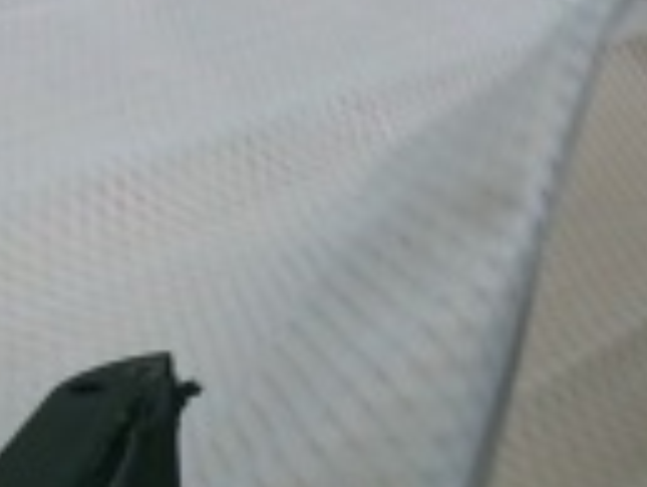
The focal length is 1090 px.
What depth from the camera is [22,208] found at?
1.147 ft

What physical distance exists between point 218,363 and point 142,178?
0.096 metres

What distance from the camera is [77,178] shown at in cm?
36.7

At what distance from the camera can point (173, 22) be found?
468 millimetres

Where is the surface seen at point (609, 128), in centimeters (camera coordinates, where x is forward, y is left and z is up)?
(43.3, -11.4, 4.5)

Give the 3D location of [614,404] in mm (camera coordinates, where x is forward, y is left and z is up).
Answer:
(300, -82, -45)

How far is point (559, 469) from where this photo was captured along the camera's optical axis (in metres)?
0.276

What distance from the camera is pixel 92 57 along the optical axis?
1.427 ft

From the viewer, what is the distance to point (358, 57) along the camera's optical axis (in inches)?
18.19

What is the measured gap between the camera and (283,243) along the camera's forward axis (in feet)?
1.136

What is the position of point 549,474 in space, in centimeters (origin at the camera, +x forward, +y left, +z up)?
(27.5, -5.9, -6.0)

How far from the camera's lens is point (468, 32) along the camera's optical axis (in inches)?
19.57

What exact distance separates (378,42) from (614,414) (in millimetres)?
230

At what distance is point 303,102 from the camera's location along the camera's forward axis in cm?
42.4

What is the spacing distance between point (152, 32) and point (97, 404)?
15.18 inches

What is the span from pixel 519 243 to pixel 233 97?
225mm
